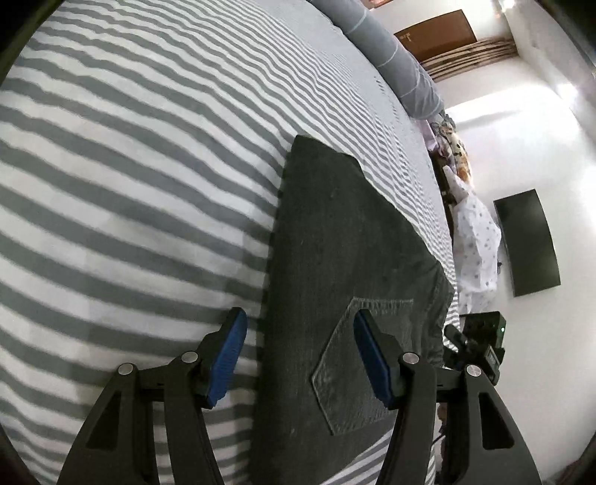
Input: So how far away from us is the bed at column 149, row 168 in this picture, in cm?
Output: about 8.3 cm
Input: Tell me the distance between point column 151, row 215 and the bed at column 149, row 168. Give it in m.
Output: about 0.023 m
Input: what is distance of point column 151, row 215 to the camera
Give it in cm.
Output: about 8.3 cm
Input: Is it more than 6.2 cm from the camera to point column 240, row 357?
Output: yep
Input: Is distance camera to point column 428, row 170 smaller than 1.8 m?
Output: yep
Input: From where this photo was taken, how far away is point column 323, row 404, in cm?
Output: about 10.7 cm
